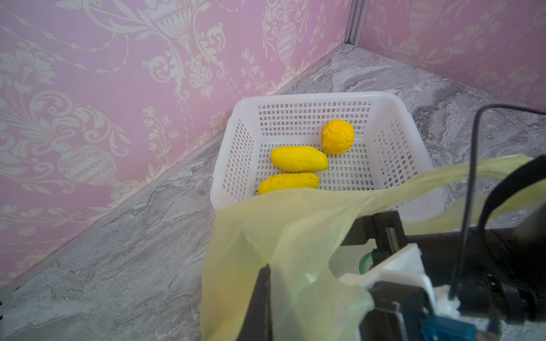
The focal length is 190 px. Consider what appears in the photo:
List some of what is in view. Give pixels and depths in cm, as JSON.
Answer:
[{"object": "bumpy yellow ball", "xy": [337, 136], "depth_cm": 40.3}, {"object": "white perforated basket", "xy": [310, 97], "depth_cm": 41.9}]

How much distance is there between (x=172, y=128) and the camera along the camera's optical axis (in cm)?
46.1

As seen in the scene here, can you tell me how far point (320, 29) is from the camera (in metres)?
0.617

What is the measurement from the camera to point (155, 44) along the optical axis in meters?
0.350

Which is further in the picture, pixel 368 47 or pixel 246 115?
pixel 368 47

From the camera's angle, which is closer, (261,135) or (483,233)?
(483,233)

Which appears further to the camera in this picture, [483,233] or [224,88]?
[224,88]

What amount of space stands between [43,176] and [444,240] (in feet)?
1.916

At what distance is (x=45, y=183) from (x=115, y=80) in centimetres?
22.4

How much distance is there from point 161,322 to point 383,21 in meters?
0.959

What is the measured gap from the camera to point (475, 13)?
48.7 cm

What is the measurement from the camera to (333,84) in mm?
595

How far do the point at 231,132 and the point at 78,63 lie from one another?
0.253 meters

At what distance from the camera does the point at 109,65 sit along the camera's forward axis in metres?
0.324

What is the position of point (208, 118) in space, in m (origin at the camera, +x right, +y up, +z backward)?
(-0.168, 0.122, -0.513)

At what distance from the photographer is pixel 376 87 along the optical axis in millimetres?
566

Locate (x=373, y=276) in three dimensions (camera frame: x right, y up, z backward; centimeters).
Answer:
(5.7, -5.7, -10.6)

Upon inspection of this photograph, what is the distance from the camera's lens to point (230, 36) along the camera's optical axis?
43.5 centimetres
